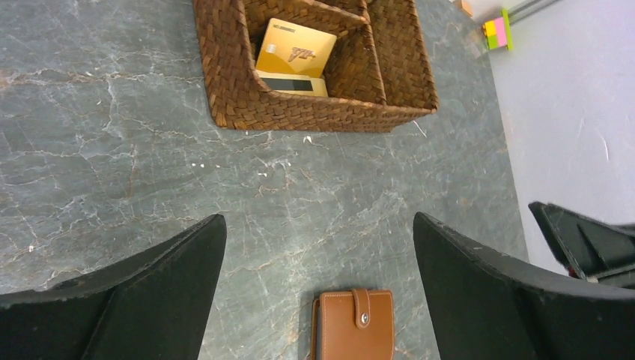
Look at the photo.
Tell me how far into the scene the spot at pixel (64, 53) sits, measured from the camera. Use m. Its depth is about 0.225 m.
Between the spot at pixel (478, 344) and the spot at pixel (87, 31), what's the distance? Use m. Close to 0.306 m.
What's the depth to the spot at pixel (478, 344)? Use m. Looks like 0.087 m.
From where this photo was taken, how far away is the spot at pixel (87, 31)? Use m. 0.237 m, roughly.
